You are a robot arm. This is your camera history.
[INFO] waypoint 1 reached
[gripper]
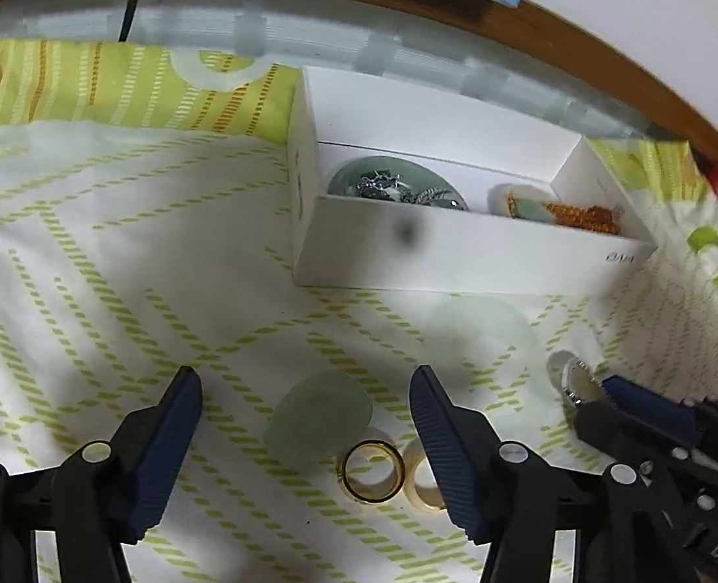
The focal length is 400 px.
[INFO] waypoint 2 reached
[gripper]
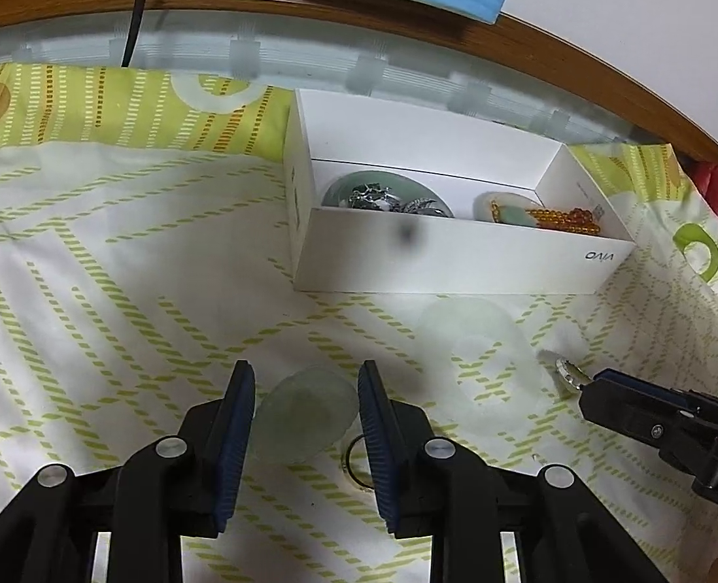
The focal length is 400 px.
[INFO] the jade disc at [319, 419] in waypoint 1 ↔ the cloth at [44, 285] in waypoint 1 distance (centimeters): 11
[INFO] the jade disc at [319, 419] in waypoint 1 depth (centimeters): 12
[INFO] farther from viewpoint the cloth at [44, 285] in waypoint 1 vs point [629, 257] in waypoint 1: point [629, 257] in waypoint 1
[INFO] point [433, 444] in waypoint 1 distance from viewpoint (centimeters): 10
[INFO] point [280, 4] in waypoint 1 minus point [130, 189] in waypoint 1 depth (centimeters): 8
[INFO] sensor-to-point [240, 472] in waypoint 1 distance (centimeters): 11
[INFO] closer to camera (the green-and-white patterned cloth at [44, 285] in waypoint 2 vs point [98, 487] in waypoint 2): point [98, 487] in waypoint 2
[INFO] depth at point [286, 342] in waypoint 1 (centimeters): 13
